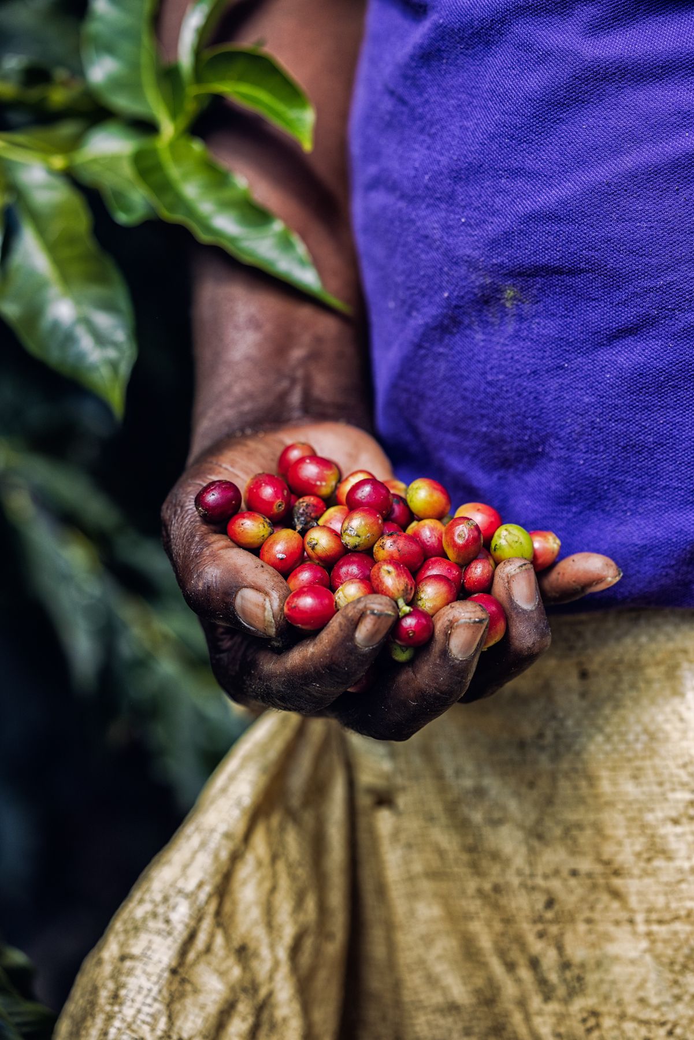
Give the depth of the handful of coffee cherries at (370,543) relative to the camera. [centimetres] Number only.
32.1
How long is the handful of coffee cherries at (370,543) from one end to the other (centimetres)? Number only.
10.0
